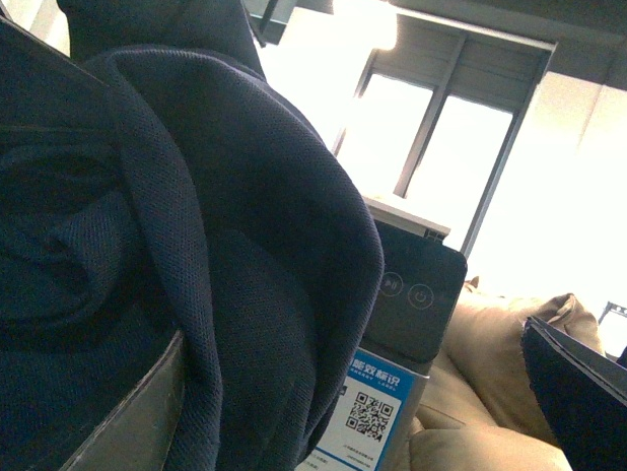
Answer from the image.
(1) Say which is nearer to the lens: the clothes located at (191, 246) or the black control panel located at (420, 297).
Solution: The clothes is closest.
(2) Say which is nearer to the lens: the spot at pixel (311, 463) or the spot at pixel (72, 94).
Solution: The spot at pixel (72, 94) is closest.
(3) Say which is nearer to the lens: the spot at pixel (231, 171) or the spot at pixel (43, 347).
Solution: The spot at pixel (43, 347) is closest.
(4) Say which is nearer to the lens: the spot at pixel (223, 316) or the spot at pixel (482, 331).
Solution: The spot at pixel (223, 316) is closest.
(5) Can you tell how far the spot at pixel (548, 422) is from the camera?
Solution: Close to 90 millimetres.
